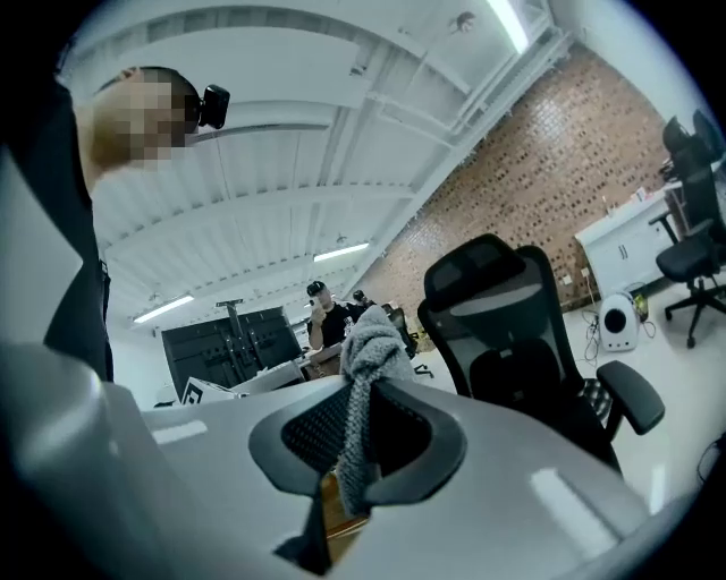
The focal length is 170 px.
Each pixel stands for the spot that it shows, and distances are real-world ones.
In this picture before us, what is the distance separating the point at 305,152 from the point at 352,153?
57.0 cm

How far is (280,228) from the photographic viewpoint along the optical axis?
7.633 ft

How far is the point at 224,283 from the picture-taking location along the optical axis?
2.600m

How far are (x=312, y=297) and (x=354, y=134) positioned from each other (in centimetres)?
178.6

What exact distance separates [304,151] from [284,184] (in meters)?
0.460

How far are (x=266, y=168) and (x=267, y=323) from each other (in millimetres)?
1586

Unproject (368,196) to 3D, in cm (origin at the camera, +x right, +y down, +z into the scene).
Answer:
(5.1, -138.7, 236.1)

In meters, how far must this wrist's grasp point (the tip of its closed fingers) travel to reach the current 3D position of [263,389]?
0.881

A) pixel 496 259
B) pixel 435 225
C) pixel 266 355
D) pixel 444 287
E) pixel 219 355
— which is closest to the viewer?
pixel 496 259

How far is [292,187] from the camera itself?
179.2cm

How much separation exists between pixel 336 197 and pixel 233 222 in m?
1.371

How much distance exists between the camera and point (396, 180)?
2.519m

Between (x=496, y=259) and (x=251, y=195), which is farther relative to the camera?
(x=251, y=195)

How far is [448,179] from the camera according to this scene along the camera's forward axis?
223.7cm

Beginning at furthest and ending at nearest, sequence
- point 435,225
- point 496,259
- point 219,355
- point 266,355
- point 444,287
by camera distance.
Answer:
point 435,225, point 266,355, point 219,355, point 444,287, point 496,259

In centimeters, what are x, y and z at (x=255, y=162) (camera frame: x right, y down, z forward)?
(-105.9, -124.2, 127.5)

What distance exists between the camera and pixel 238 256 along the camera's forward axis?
234.9 centimetres

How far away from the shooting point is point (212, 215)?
137.7 cm

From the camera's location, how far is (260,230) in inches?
84.42

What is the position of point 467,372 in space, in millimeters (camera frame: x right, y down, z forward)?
(382, 306, 544)

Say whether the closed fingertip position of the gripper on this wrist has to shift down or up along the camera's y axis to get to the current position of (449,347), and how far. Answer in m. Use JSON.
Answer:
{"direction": "down", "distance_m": 0.168}

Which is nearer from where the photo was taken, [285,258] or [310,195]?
[310,195]

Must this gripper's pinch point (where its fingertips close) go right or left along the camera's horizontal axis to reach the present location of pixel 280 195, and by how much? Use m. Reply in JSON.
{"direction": "left", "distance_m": 0.976}

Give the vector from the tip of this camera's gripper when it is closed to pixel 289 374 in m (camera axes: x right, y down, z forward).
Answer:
(-0.356, 0.359, 0.639)

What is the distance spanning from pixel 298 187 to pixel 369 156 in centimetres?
96.9

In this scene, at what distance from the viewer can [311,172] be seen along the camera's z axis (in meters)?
1.729

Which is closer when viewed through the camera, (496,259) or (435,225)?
(496,259)
